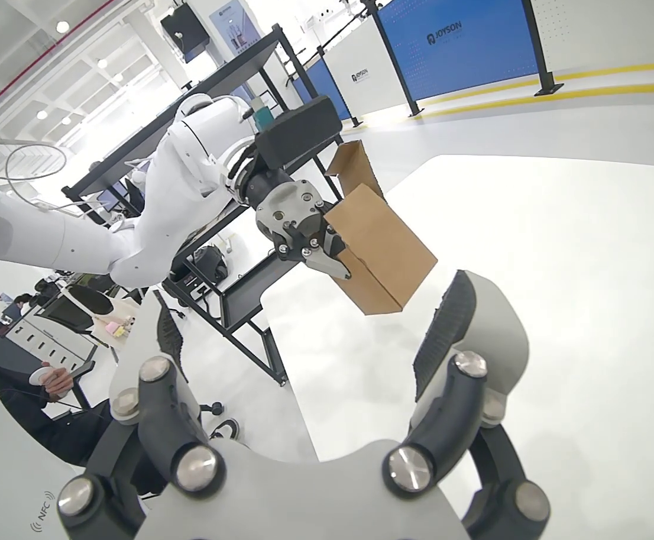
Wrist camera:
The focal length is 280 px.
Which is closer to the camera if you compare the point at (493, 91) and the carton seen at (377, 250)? the carton seen at (377, 250)
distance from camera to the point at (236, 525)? 2.1 inches
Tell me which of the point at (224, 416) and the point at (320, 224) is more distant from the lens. the point at (224, 416)
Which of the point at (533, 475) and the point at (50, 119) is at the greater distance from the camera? the point at (50, 119)
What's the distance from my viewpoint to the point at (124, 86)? 161.9 inches
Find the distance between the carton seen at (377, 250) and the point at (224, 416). 52.6 inches
